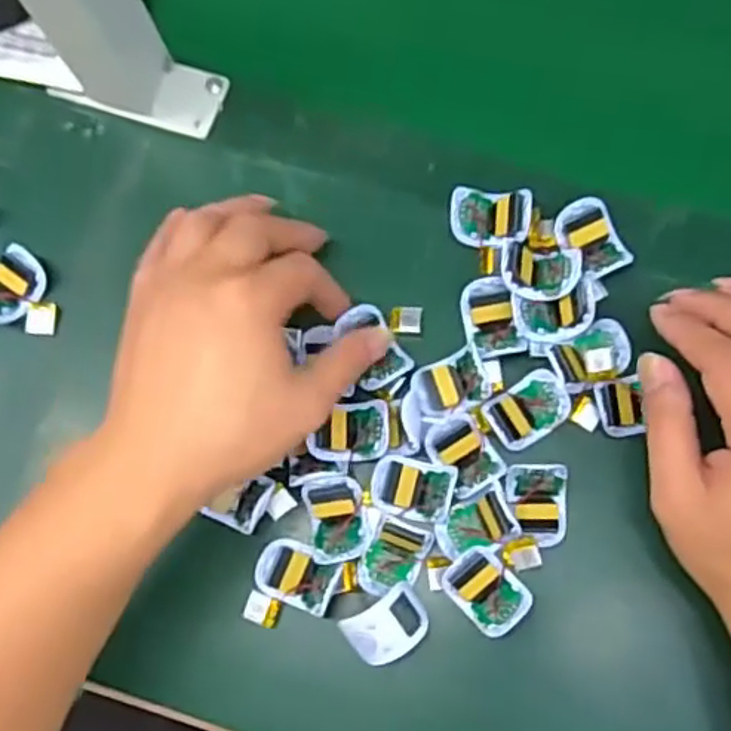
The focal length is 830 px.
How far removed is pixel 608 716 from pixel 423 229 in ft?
0.964

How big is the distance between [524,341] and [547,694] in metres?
0.212

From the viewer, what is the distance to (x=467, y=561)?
401 mm

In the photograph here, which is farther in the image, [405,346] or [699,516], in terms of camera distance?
[405,346]

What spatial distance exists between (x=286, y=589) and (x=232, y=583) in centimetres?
6.3

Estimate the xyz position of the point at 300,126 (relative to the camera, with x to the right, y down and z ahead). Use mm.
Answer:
(-34, -131, 493)

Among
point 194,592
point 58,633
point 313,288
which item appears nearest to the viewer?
point 58,633

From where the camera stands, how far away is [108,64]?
1.529ft

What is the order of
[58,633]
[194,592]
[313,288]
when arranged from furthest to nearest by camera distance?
[194,592] > [313,288] > [58,633]

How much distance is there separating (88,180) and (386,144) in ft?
0.553

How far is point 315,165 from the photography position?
487 mm

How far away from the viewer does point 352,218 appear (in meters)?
0.476

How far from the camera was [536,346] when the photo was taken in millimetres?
434

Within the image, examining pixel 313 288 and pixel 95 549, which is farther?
pixel 313 288

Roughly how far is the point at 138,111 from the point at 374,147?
13.4cm

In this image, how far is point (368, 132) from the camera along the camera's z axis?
0.488m

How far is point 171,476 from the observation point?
338 millimetres

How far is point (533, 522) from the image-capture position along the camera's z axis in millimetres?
413

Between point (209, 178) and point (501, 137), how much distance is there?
0.288 metres

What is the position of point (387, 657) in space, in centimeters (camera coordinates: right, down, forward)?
(1.1, 14.3, 39.3)

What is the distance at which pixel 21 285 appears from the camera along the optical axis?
1.595 ft

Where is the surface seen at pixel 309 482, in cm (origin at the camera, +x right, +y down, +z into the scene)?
(-2.7, 6.0, 41.8)

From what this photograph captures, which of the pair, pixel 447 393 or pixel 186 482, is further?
pixel 447 393
